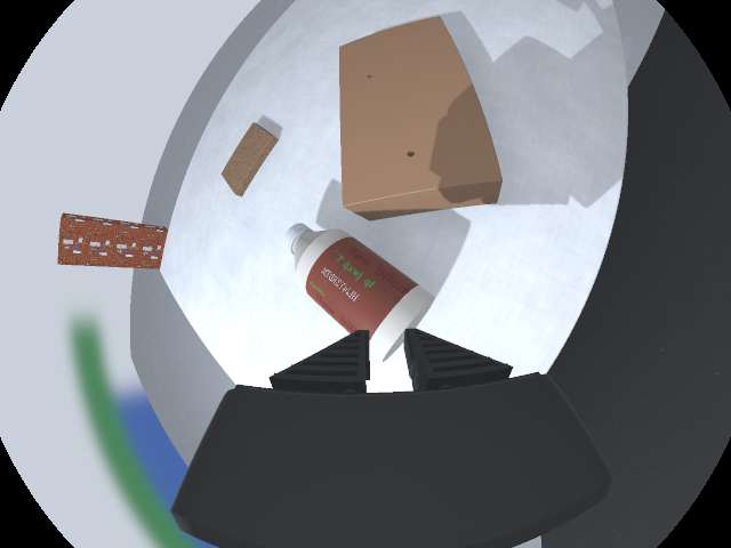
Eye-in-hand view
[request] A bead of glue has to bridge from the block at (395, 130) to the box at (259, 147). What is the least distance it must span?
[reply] Roughly 129mm.
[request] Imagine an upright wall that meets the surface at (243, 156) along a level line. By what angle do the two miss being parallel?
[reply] Roughly 90°.
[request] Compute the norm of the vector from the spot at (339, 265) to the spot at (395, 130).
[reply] Roughly 115mm.
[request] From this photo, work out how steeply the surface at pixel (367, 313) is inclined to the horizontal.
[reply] Roughly 1°.
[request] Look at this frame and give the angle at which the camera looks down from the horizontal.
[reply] Roughly 65°.
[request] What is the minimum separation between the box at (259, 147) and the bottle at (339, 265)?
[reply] Roughly 157mm.
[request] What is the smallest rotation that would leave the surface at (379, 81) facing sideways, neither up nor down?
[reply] Roughly 89°.
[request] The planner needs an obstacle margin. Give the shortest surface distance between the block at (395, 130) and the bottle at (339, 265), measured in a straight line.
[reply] Roughly 18mm.
